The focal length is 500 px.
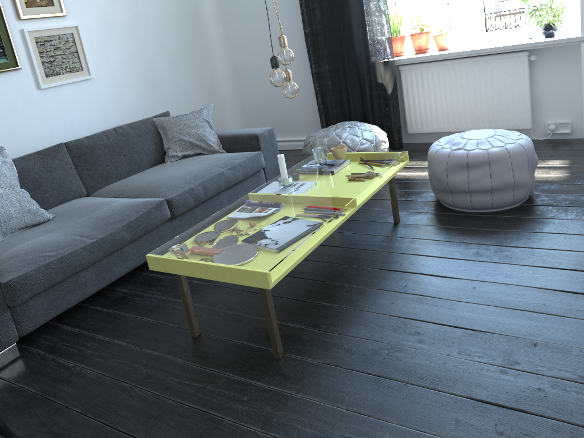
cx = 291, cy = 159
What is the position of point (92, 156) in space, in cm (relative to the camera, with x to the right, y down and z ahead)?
(-133, -2, 333)

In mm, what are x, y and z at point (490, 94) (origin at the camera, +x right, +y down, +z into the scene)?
(1561, -509, 3945)

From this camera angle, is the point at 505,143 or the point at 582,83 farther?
the point at 582,83

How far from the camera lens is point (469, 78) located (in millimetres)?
3991

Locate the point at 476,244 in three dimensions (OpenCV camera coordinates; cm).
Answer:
(90, 42, 246)

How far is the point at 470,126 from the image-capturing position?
4099 millimetres

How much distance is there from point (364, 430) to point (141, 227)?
5.38 feet

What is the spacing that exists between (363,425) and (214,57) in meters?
4.02

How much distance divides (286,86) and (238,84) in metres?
3.01

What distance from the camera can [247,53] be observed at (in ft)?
16.5

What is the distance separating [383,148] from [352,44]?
1034 millimetres

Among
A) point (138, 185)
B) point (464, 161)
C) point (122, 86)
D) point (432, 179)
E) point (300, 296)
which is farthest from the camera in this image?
point (122, 86)

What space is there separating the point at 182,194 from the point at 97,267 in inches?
25.6

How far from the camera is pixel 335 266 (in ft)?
8.19

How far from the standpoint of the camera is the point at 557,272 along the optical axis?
2.10m

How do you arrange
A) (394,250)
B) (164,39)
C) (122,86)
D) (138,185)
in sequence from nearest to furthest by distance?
(394,250), (138,185), (122,86), (164,39)

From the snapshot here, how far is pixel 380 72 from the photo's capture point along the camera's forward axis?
4.21 metres

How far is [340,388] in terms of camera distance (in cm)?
166

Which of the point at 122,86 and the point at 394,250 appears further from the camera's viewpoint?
the point at 122,86

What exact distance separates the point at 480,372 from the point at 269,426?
0.69 metres

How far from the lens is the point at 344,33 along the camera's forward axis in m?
4.26

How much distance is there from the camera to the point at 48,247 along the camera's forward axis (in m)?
2.37
